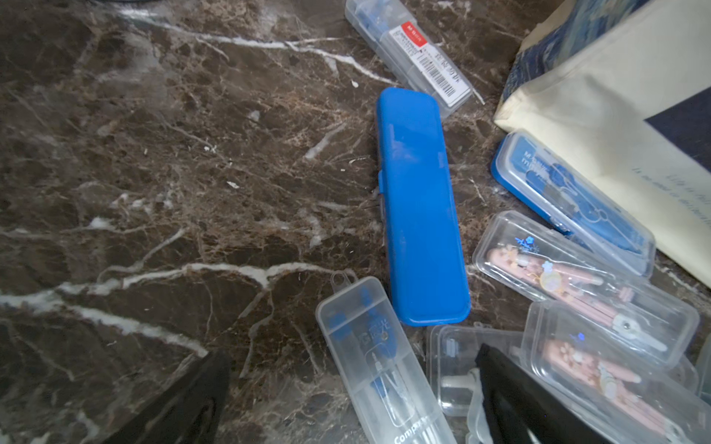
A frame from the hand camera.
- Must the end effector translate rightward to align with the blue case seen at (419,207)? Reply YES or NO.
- YES
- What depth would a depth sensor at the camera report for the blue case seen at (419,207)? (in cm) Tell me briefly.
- Depth: 16.8 centimeters.
